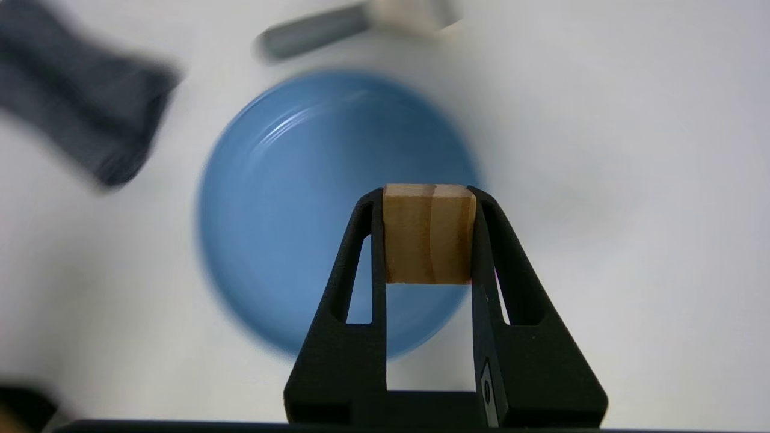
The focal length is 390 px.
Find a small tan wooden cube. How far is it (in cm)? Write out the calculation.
Location: (428, 233)
Edges: (428, 284), (430, 184)
Span in the image = √((430 - 428)² + (284 - 184)²) = 100 px
Physical span ≈ 3.0 cm
Distance from the camera = focal length × physical span / span in the image = 390 × 3.0 / 100 = 11.7 cm
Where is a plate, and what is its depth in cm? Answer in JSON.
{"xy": [283, 199], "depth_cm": 28.7}
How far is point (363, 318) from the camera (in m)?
0.28
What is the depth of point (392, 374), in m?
0.28
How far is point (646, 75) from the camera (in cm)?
26.5
